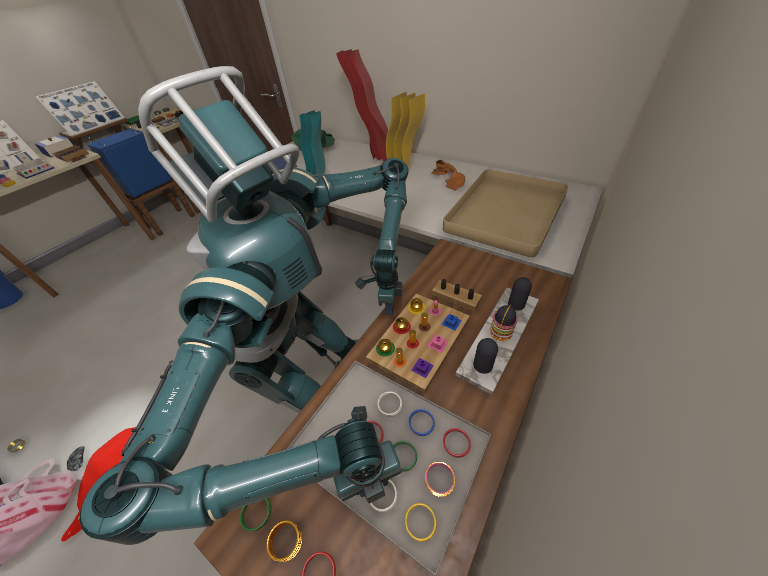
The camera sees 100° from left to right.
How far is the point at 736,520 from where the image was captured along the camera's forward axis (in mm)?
99

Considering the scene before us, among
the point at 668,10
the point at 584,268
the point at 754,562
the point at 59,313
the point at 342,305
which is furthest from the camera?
the point at 59,313

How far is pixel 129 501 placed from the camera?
38.9 cm

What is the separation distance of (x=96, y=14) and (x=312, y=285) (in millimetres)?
2772

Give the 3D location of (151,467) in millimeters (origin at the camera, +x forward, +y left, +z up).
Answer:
(425, 307, -237)

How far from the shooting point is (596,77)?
4.340 ft

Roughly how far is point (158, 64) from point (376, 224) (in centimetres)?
243.2

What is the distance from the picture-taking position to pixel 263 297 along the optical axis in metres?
0.62

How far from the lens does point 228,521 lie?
72.2 centimetres

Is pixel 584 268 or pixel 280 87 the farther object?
pixel 280 87

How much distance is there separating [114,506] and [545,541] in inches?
18.79

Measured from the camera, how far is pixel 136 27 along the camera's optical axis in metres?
2.69

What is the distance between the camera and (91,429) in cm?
172.2

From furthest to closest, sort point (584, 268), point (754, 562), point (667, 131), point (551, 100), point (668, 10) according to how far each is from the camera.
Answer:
point (551, 100)
point (668, 10)
point (584, 268)
point (667, 131)
point (754, 562)

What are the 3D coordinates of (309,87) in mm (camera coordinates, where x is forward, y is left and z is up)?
(2127, 492, 1325)

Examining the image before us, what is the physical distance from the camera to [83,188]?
283.6cm

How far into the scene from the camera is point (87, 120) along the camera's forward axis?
256.6cm

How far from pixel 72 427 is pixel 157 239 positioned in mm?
1752

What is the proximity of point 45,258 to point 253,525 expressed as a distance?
3430 mm

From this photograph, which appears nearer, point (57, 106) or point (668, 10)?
point (668, 10)

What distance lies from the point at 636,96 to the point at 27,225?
4.15m

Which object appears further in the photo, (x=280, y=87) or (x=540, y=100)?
(x=280, y=87)

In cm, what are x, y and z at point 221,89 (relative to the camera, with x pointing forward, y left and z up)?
(260.8, 131.7, 160.9)
